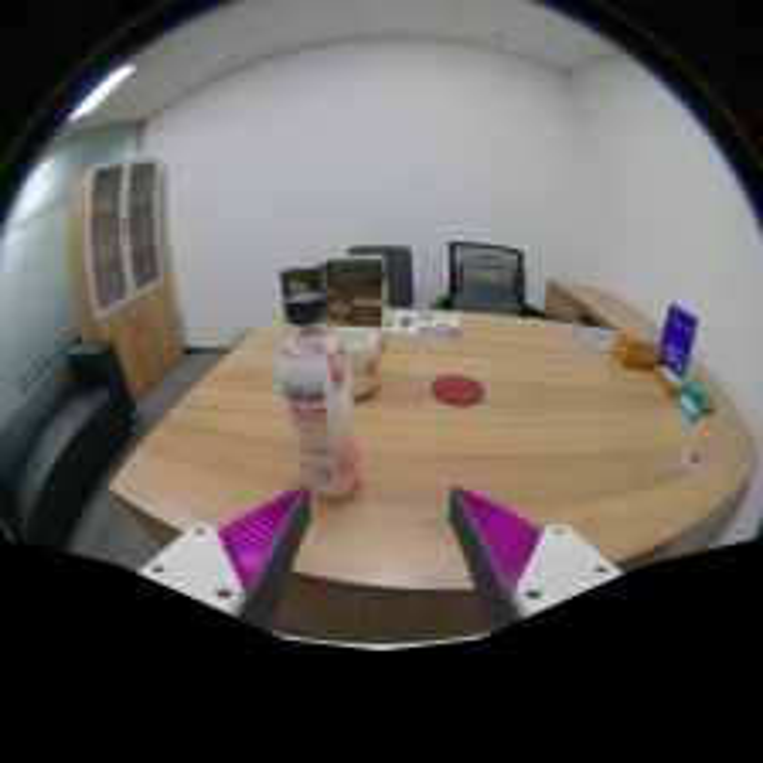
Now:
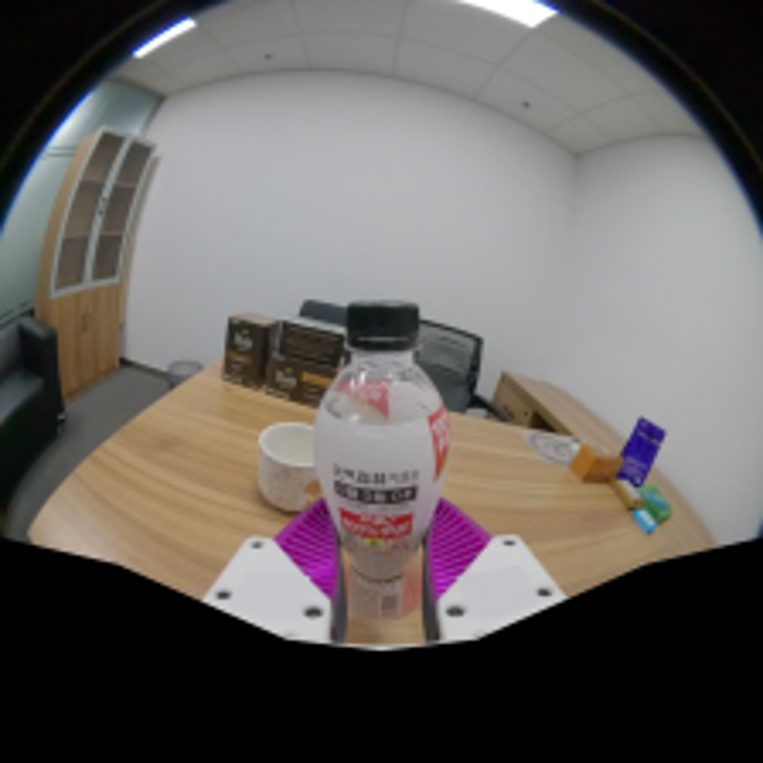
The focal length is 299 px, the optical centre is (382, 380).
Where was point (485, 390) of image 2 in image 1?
[535, 299]
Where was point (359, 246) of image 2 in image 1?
[386, 189]
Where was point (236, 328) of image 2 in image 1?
[288, 277]
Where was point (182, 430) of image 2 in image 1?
[257, 364]
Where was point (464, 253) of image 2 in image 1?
[488, 175]
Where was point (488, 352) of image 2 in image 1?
[529, 263]
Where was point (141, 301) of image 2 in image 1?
[190, 291]
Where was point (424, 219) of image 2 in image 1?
[440, 151]
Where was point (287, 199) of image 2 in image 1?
[305, 164]
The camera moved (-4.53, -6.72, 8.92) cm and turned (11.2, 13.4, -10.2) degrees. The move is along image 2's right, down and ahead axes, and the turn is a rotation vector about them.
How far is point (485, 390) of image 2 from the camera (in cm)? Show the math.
Same point in image 1: (535, 299)
Lens distortion: too large to triangulate
Depth: about 198.2 cm
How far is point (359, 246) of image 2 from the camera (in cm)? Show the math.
Same point in image 1: (386, 189)
Lens distortion: too large to triangulate
Depth: about 166.6 cm
